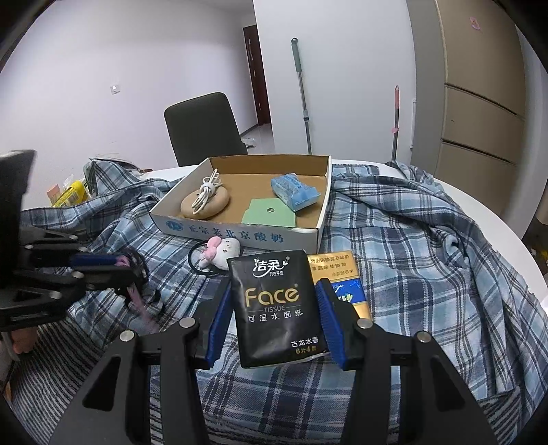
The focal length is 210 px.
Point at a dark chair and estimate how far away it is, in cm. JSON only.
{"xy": [202, 127], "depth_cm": 97.1}
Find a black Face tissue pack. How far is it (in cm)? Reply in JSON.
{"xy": [274, 308], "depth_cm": 10.5}
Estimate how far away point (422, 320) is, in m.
0.144
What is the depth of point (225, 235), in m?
0.248
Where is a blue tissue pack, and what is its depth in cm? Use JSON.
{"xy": [296, 190], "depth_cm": 27.5}
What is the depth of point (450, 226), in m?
0.186
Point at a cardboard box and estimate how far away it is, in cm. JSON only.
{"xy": [240, 236], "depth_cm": 24.1}
